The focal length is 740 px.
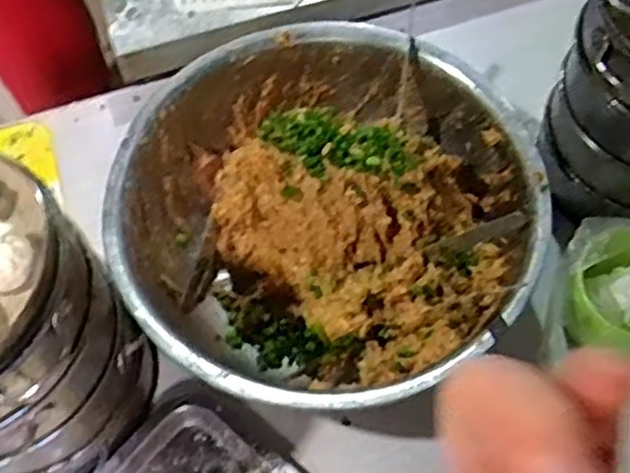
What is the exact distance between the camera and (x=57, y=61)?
47.93 inches

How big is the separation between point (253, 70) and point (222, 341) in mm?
266

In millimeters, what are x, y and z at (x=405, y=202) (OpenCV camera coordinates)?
(81, -30, 655)

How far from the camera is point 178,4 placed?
827 mm

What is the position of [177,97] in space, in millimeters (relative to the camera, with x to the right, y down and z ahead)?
(-129, -131, 704)

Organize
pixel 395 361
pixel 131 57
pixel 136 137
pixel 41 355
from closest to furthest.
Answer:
pixel 41 355
pixel 395 361
pixel 136 137
pixel 131 57

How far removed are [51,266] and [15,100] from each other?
0.82 metres

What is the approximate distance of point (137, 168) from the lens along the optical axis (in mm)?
674

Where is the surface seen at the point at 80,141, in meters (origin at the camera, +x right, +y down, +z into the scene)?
(-0.253, -0.102, 0.815)

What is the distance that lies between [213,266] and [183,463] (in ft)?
0.62

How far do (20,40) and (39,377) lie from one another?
82.2 centimetres

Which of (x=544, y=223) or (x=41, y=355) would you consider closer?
(x=41, y=355)

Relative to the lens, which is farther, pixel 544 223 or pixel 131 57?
pixel 131 57

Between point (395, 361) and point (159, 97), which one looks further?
point (159, 97)

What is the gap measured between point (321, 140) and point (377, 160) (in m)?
0.06

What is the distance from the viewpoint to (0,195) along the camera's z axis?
1.648 ft

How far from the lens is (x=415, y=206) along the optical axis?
2.140 feet

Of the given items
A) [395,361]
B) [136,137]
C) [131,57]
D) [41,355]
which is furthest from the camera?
[131,57]

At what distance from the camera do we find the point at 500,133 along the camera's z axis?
67.2cm

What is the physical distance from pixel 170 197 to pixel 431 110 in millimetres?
277

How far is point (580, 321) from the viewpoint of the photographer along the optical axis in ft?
2.08

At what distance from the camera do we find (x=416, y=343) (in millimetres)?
622

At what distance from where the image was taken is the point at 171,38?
0.82 metres
